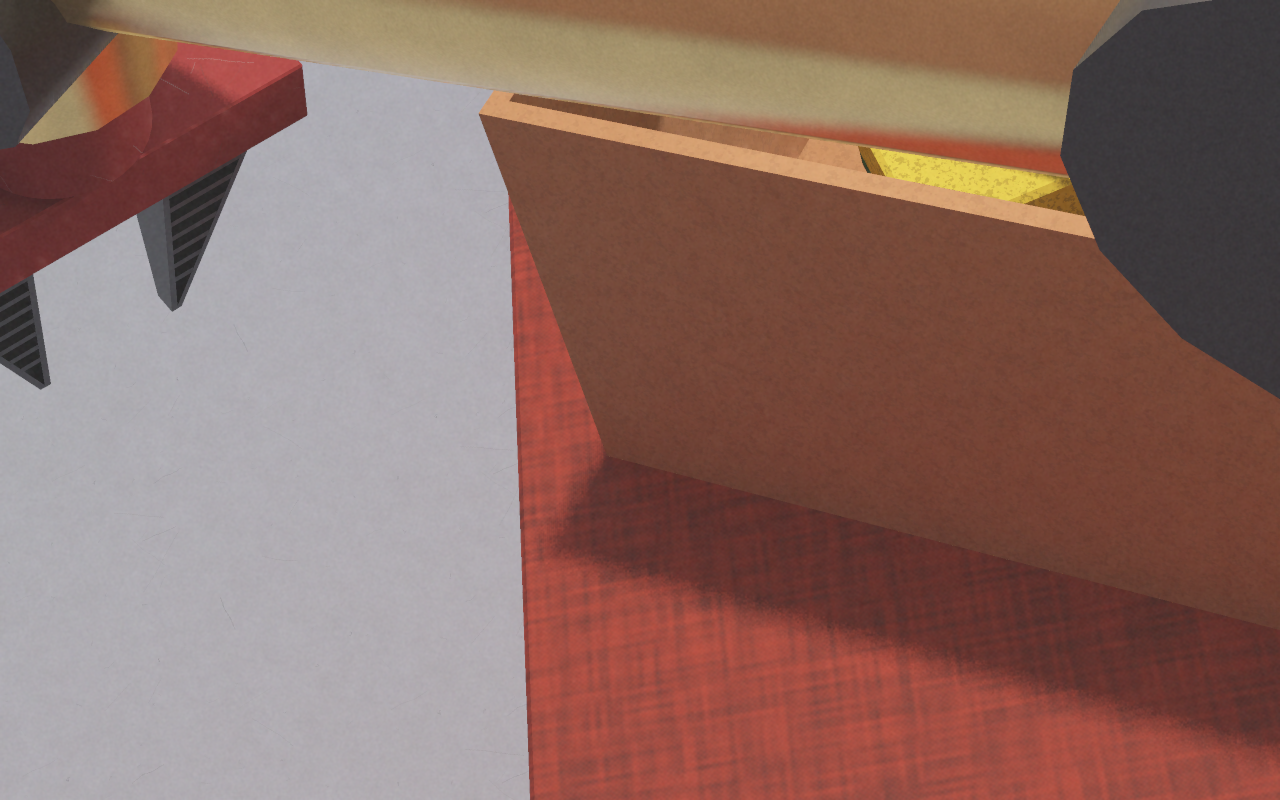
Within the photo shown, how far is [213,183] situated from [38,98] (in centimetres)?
18.0

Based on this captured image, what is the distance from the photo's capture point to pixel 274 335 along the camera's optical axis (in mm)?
2296

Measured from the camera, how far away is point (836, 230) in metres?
0.860

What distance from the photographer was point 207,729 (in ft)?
6.759

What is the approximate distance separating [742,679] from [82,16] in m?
0.330

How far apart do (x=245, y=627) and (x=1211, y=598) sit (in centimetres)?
128.5

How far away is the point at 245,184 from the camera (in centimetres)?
241.7

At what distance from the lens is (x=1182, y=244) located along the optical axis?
0.524m

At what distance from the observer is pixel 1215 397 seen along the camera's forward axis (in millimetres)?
838

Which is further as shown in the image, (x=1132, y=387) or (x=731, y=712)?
(x=731, y=712)

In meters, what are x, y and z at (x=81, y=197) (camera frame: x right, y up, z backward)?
(-0.167, 0.060, -0.872)

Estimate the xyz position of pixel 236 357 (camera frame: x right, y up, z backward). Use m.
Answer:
(-0.316, 0.033, -2.290)

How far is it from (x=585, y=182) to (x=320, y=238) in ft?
4.843

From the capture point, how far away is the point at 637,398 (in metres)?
0.984

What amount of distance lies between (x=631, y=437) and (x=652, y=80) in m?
0.400

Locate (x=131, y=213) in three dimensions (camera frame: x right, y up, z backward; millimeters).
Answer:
(-156, 57, -894)

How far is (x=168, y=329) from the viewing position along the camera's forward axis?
7.636 ft

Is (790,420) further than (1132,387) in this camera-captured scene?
Yes

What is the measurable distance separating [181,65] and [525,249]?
0.748 ft

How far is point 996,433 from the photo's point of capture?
2.962 feet

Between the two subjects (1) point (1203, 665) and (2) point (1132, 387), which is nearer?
(2) point (1132, 387)
